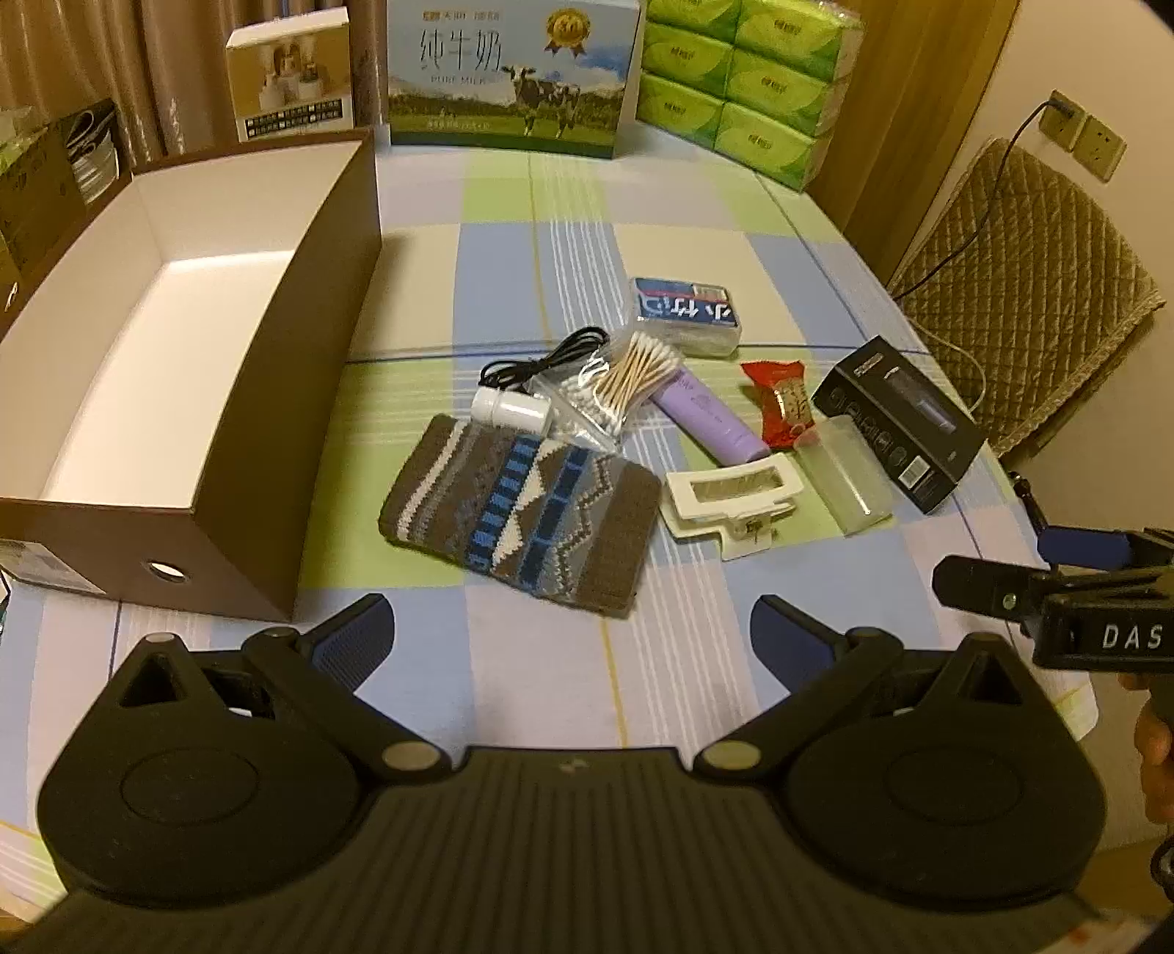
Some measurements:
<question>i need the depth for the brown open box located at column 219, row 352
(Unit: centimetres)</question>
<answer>34.2 centimetres</answer>
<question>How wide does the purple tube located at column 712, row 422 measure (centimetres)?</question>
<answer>3.1 centimetres</answer>
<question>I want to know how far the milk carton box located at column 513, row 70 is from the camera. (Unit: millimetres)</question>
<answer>473 millimetres</answer>
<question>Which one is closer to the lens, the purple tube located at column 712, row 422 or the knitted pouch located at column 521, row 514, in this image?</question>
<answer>the knitted pouch</answer>
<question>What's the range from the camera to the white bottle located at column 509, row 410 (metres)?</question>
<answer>0.319 metres</answer>
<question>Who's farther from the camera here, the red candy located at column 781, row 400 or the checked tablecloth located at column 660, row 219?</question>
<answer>the checked tablecloth</answer>
